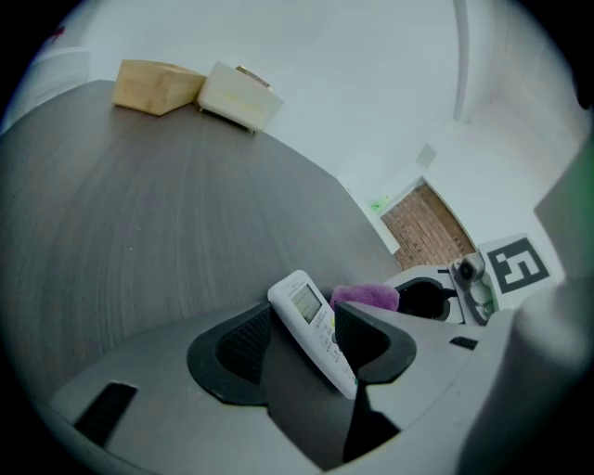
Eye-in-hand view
From where this photo was taken, how far away is the white remote control at [311, 323]? Report lengths in centimeters. Leave out the unit.
9.8
From where this photo was taken, how far away is the spot at [341, 294]? Report lengths in centimeters. Leave out the unit.
14.2
From where this photo was taken, how far away is the spot at [381, 259]? Report lengths in centimeters. Leave out the unit.
44.7
From where this photo was taken, how far away is the spot at [241, 220]? Report lengths in centimeters. Leave out the unit.
14.7
From where this photo was taken, how far away is the spot at [225, 188]? Report lengths in centimeters. Leave out the unit.
15.8
